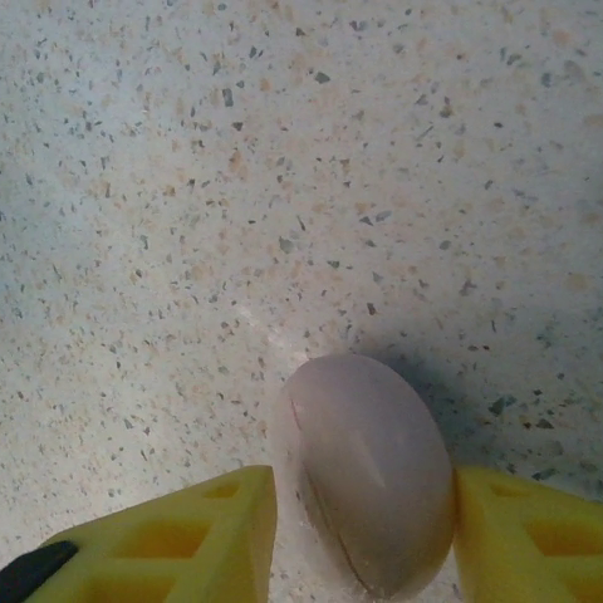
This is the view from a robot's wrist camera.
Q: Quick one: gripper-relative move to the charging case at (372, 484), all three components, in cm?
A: 0.1 centimetres to the right, 1.2 centimetres up and 1.0 centimetres back
